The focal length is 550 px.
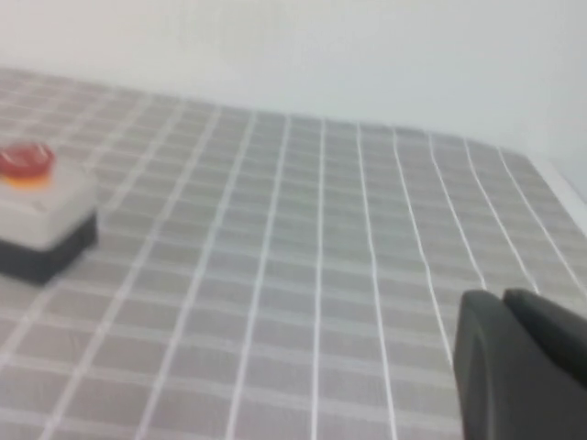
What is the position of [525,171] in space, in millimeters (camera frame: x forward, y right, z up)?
(680, 291, 66)

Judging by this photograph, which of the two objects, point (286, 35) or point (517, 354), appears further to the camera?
point (286, 35)

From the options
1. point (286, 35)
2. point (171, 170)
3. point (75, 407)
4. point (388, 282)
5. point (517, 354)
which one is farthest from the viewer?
point (286, 35)

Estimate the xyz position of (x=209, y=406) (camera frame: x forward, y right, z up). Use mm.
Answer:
(323, -44, -105)

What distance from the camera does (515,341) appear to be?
0.256 ft

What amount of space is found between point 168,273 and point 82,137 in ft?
0.827

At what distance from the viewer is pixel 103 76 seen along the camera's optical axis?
2.421 ft

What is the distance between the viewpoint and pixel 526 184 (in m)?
0.648

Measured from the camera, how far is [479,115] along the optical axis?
2.384ft

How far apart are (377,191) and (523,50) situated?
27.5 cm

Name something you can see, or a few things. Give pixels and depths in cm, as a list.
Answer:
- box (41,220): 36.6 cm

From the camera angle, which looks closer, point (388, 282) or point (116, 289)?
point (116, 289)

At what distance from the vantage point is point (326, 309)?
412 mm

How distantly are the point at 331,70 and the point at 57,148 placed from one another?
1.131 ft

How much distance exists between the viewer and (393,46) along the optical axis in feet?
2.254

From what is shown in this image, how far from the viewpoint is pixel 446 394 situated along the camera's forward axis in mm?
357

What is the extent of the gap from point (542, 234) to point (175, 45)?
0.486 m

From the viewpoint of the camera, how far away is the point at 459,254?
502 mm
